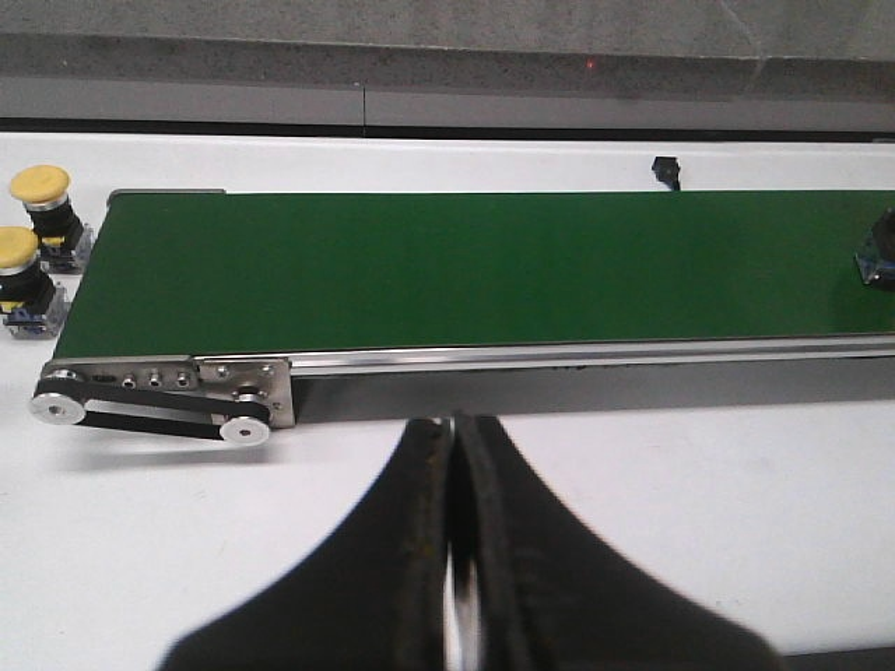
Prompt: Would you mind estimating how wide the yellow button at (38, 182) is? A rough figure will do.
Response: The physical width of the yellow button at (38, 182) comes out to 38 millimeters.

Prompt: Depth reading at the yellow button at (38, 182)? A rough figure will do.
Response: Along the camera's viewing axis, the yellow button at (38, 182) is 477 millimeters out.

